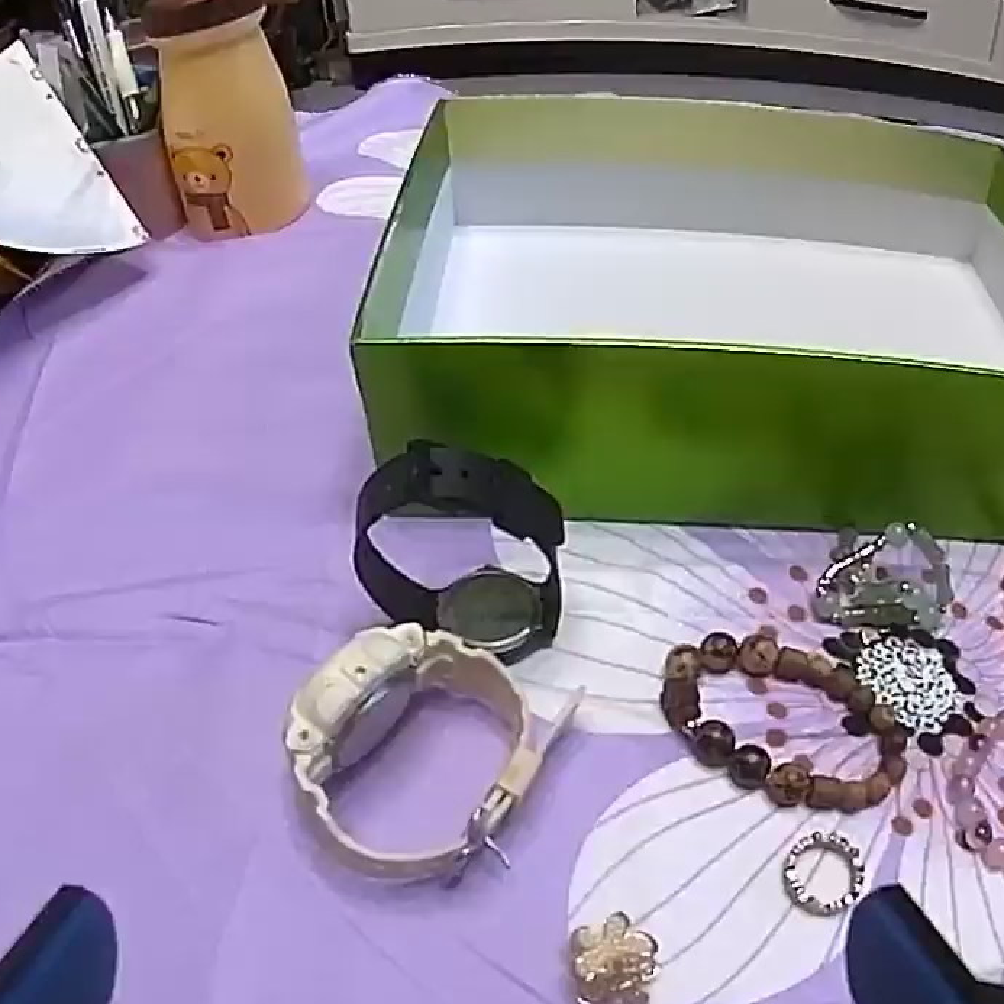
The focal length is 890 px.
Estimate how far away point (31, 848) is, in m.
0.233
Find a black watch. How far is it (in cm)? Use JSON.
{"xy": [496, 610], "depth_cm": 26.6}
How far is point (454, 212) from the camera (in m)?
0.402
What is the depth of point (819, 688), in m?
0.249
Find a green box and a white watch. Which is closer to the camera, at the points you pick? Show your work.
Green box: pixel (568, 262), depth ≈ 38.5 cm
White watch: pixel (360, 694), depth ≈ 21.4 cm
Depths: 21.4 < 38.5
Closer to the camera: white watch
